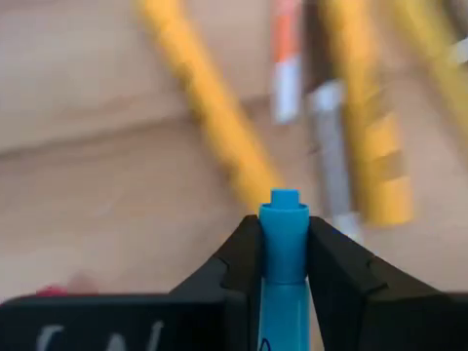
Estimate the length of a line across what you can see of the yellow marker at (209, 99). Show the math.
Physical size ≈ 1.7 cm
Endpoints: (194, 109), (227, 90)
Size in pixels = sqrt((227 - 194)^2 + (109 - 90)^2) = 38 px
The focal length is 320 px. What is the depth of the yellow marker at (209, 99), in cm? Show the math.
Distance = focal length * physical size / size in pixels = 320 * 1.7 / 38 = 14.3 cm
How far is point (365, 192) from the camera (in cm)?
14.2
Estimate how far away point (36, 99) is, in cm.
14.4
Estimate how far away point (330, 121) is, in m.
0.146
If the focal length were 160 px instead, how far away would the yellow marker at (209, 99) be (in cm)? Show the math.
Distance = focal length * physical size / size in pixels = 160 * 1.7 / 38 = 7.2 cm
